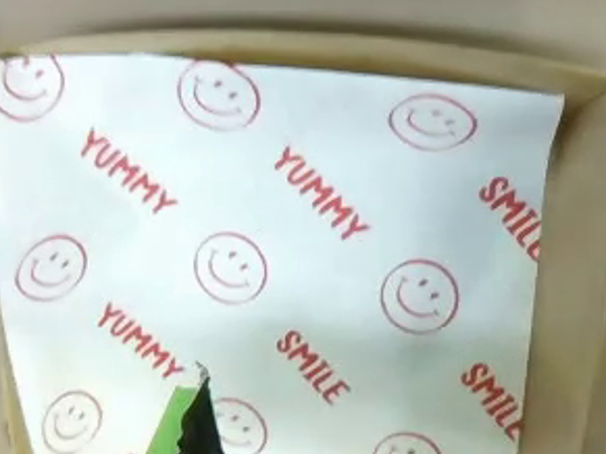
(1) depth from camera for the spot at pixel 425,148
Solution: Close to 15.7 centimeters.
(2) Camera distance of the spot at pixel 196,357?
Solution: I'd say 18.9 centimeters.
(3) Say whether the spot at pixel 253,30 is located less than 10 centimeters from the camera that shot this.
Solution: No.
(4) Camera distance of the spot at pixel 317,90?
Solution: About 15.1 centimeters from the camera.
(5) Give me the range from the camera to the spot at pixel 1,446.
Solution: It's roughly 22.0 centimeters from the lens.
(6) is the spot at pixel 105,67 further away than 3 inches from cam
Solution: Yes.
